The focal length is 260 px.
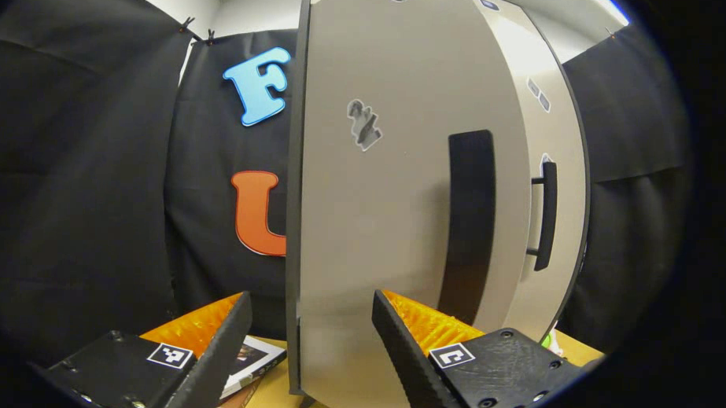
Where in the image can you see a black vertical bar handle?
(467, 222)

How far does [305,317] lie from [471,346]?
28.9 centimetres

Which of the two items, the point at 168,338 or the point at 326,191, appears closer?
the point at 168,338

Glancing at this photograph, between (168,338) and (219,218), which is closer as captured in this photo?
(168,338)

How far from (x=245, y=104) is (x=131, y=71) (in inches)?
17.89

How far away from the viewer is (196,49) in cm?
69.6

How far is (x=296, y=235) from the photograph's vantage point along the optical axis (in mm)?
317

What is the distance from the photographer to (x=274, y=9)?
1124 mm

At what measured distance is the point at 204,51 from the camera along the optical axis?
0.72 meters

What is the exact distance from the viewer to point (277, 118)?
2.582 ft

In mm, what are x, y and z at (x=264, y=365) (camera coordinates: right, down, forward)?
(-198, 429, 429)

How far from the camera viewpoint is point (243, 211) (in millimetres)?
740

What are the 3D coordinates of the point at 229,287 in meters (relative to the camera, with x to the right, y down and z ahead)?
(-0.434, 0.331, 0.718)

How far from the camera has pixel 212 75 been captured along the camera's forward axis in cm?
73.5

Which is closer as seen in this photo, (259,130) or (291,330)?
(291,330)

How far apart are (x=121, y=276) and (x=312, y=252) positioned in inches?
26.19

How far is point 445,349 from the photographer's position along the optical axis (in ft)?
0.27

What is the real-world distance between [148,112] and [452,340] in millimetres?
931
